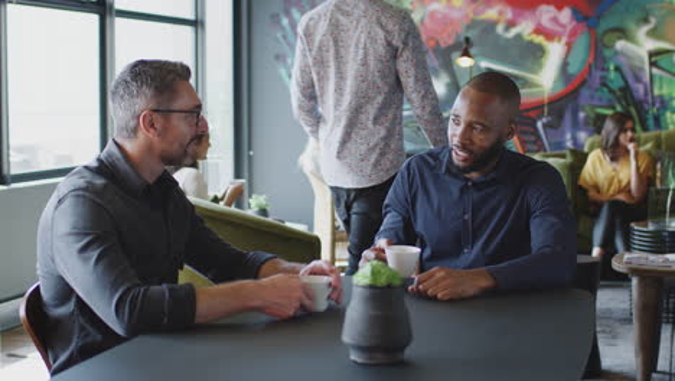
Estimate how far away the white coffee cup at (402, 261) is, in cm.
217.0
